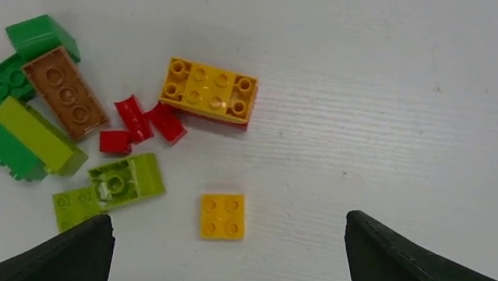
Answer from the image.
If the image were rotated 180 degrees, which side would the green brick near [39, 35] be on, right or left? right
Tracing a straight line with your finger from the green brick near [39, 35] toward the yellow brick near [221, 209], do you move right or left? right
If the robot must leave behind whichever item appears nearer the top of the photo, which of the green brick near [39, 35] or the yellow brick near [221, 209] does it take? the yellow brick
